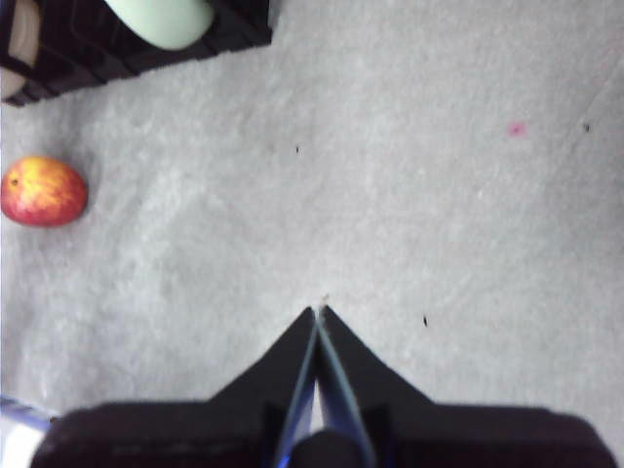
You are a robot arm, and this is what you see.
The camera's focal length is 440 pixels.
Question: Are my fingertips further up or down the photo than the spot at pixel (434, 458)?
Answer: up

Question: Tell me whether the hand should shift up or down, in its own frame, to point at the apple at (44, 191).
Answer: down

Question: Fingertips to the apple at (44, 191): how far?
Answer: 39.6 centimeters

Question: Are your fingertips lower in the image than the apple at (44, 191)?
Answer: yes

